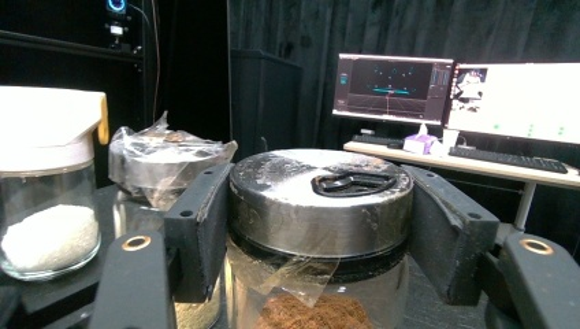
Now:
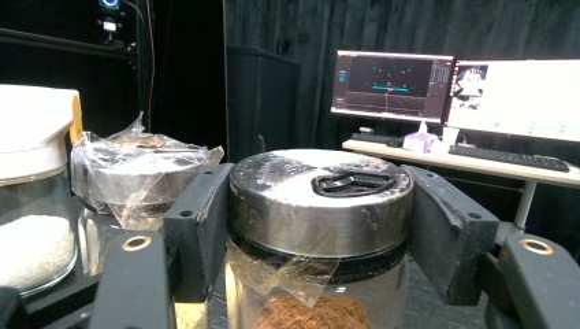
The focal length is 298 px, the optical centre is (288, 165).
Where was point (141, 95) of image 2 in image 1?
[146, 96]
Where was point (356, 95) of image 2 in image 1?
[357, 97]
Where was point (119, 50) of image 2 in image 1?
[125, 53]
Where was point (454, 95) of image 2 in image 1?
[454, 97]
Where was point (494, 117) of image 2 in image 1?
[494, 119]
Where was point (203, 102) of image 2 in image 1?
[206, 104]
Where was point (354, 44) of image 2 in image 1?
[356, 47]
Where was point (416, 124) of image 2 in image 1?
[416, 126]
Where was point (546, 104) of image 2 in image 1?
[545, 107]
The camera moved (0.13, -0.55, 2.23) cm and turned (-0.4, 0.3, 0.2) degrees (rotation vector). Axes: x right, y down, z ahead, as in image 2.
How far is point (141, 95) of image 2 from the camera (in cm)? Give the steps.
In image 1: (146, 96)
Lens distortion: small
With the camera's turn undone = (146, 96) rotated by (0.4, -0.3, -0.2) degrees = (144, 94)
Parallax in x = 144 − 141 = 3 px, too small to triangulate
Depth ≈ 137.9 cm
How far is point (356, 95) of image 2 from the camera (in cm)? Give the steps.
In image 1: (357, 97)
Lens distortion: small
With the camera's turn undone = (357, 97) rotated by (0.4, -0.3, -0.2) degrees = (355, 95)
Parallax in x = 355 − 356 = -1 px, too small to triangulate
Depth ≈ 169.7 cm
